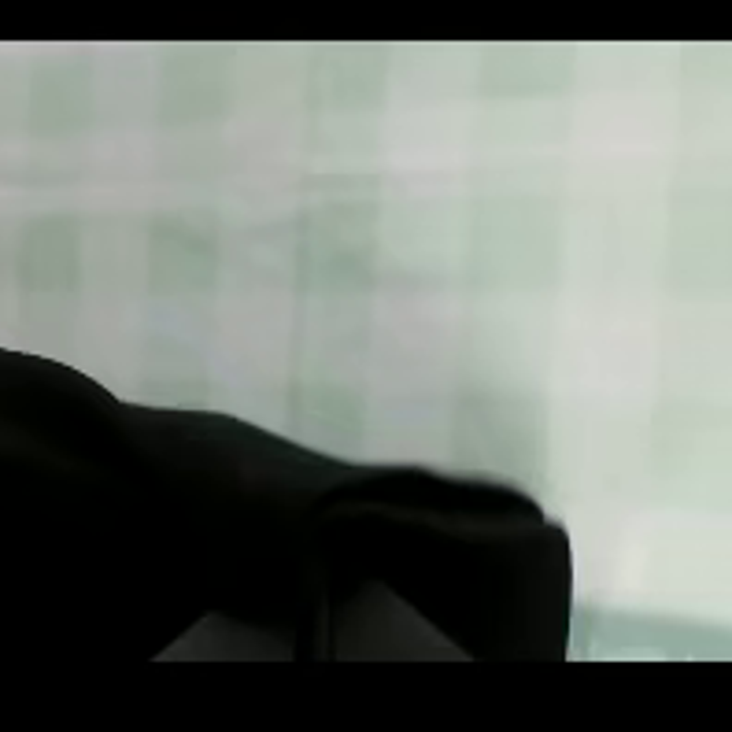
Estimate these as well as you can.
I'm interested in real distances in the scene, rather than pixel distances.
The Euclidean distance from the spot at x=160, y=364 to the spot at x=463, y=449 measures 160 mm.
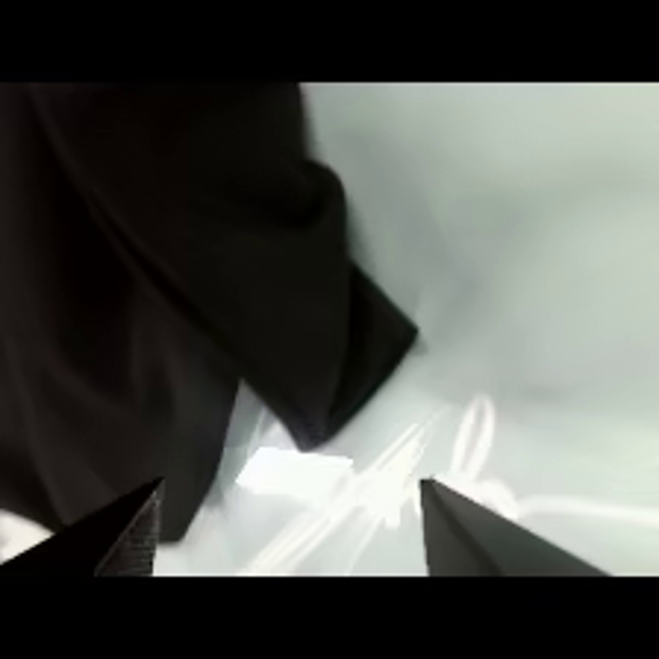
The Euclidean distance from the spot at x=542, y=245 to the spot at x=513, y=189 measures 15 mm.
